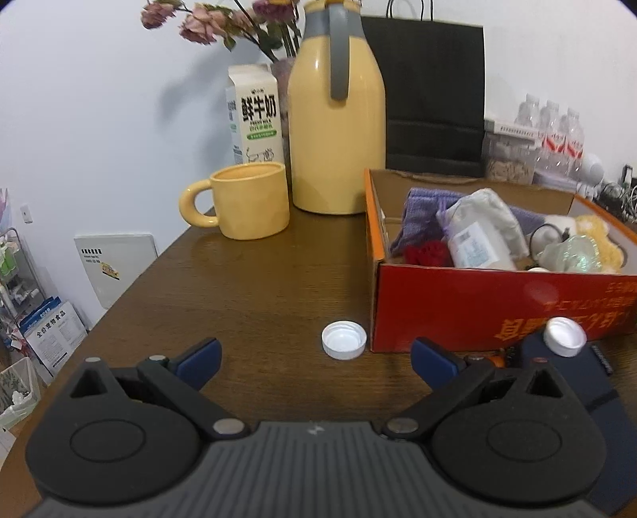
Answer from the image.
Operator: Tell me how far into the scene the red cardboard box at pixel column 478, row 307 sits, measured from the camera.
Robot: roughly 15.7 cm
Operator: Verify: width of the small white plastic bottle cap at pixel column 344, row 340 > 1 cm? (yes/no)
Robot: yes
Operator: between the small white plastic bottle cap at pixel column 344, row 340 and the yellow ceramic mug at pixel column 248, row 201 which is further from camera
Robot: the yellow ceramic mug
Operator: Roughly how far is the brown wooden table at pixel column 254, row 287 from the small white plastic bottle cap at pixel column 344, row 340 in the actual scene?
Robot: roughly 10.8 cm
